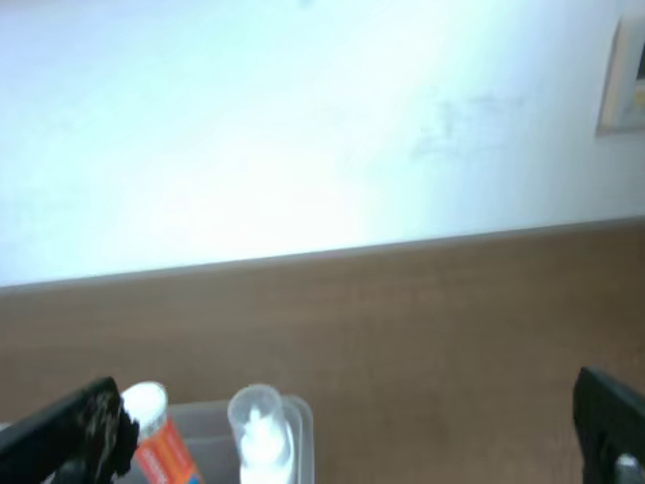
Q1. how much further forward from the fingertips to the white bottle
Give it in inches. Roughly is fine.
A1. 4 in

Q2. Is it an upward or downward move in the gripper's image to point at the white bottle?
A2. down

